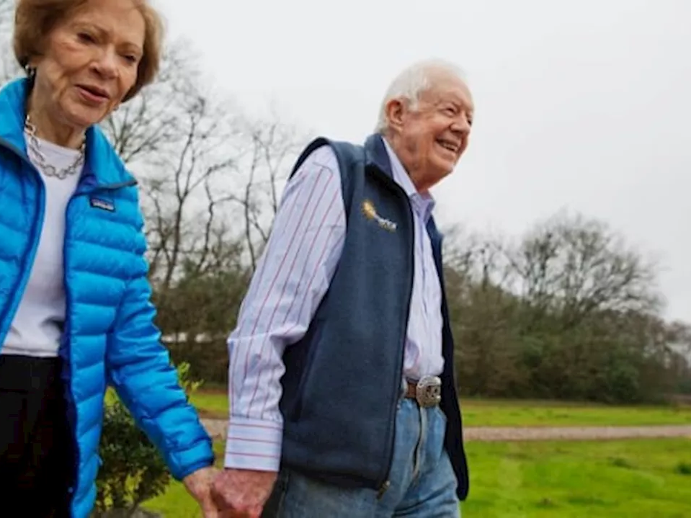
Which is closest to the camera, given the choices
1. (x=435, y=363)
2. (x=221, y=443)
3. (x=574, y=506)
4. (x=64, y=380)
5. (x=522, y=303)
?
(x=64, y=380)

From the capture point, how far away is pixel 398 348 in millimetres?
2156

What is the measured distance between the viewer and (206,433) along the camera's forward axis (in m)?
2.16

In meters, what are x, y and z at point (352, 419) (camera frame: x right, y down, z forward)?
(0.02, 0.43, 2.05)

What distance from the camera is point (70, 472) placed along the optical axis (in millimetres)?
1898

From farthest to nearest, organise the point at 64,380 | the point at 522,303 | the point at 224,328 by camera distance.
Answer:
the point at 522,303 → the point at 224,328 → the point at 64,380

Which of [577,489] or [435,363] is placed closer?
[435,363]

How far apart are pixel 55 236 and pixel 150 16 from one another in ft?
2.21

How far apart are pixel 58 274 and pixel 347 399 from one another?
80 centimetres

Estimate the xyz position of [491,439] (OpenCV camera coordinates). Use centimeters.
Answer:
(286, 354, 1506)

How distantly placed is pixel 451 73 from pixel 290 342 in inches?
43.0

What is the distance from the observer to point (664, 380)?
106ft

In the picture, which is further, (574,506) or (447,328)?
(574,506)

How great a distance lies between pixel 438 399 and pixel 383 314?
1.24ft

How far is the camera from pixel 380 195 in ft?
7.68

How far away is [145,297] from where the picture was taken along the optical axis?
2.14 m

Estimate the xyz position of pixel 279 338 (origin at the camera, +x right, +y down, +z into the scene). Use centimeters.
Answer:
(-18, 21, 208)

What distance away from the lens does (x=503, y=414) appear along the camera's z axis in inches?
862

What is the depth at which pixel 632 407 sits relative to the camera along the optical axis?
3097cm

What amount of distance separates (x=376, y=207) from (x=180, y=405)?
805 mm

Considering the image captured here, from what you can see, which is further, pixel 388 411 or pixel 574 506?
pixel 574 506

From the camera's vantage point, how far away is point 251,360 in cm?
206

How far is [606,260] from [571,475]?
103 feet
